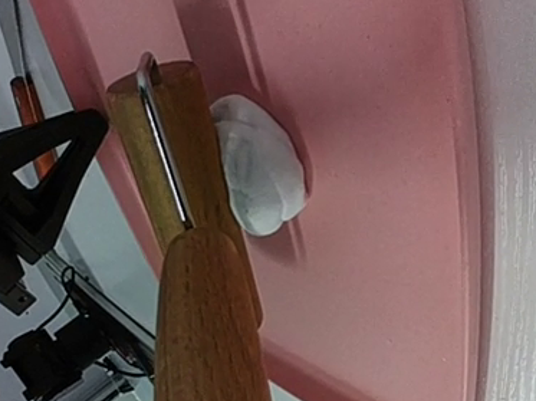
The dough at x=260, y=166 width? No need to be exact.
2 centimeters
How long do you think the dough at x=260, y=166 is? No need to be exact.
4 centimeters
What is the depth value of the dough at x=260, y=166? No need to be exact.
15 centimeters
